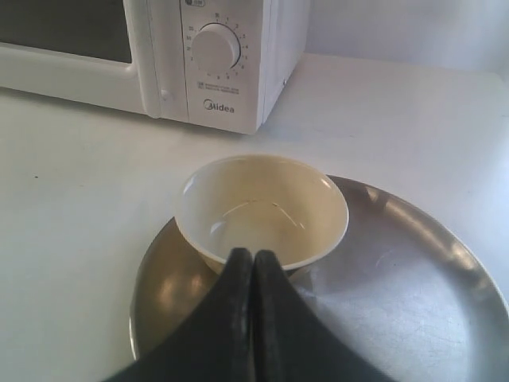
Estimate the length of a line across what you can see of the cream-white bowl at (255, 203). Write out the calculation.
Real size: about 12.4 cm
Opposite edges: (176, 215), (347, 210)
Size in pixels = sqrt((347 - 176)^2 + (215 - 210)^2) = 171 px
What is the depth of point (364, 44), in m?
0.699
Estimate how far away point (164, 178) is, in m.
0.387
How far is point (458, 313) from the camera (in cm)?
26.5
